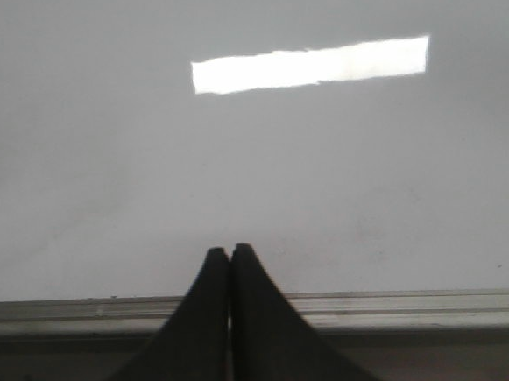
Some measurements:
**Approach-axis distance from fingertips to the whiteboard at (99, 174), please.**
Roughly 15 cm

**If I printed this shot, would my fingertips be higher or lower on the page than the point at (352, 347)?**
Higher

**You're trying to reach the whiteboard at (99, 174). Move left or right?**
Left

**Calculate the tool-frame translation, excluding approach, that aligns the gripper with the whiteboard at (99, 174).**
8 cm to the left / 3 cm down

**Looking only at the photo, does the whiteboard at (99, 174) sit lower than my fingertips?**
No

